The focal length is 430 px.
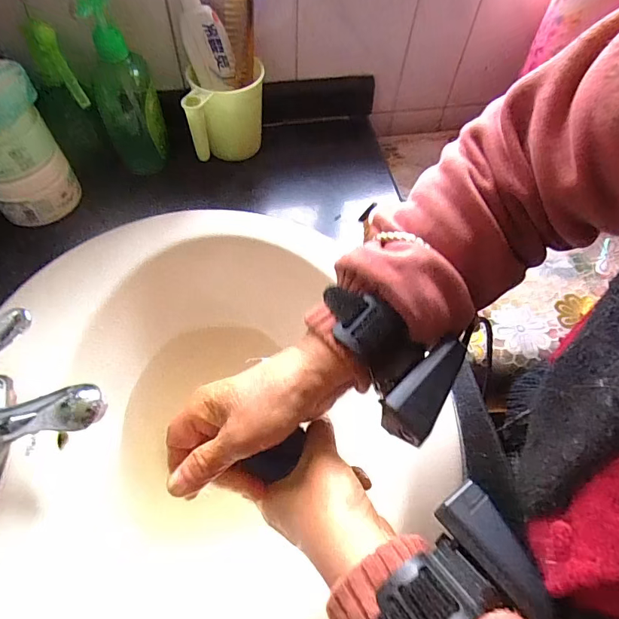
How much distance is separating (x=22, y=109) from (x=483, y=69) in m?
0.570

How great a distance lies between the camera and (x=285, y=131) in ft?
1.928

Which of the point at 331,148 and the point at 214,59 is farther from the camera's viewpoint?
the point at 331,148

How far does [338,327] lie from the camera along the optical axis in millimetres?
262

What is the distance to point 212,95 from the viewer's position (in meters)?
0.454

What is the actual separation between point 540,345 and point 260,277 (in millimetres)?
315

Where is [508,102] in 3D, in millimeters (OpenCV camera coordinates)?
(116, -121, 252)

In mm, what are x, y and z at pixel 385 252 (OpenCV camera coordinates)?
(48, -36, 270)

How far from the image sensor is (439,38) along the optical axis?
1.839 ft

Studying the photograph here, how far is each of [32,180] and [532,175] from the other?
46.6 cm

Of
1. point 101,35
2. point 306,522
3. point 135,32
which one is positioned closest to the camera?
point 306,522

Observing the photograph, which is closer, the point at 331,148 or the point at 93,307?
the point at 93,307

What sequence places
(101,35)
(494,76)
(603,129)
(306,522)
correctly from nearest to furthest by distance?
(603,129), (306,522), (101,35), (494,76)

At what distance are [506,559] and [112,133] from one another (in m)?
0.537

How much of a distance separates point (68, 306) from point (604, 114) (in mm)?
460

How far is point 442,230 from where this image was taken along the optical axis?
10.65 inches

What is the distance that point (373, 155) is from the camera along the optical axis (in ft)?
2.058

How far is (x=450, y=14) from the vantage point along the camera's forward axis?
539mm

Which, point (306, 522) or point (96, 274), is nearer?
point (306, 522)

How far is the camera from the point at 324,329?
265 millimetres

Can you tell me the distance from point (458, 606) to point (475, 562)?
1.14 inches

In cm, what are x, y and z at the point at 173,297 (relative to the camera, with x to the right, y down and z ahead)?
(-15.5, -1.4, 48.8)

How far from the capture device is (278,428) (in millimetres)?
253
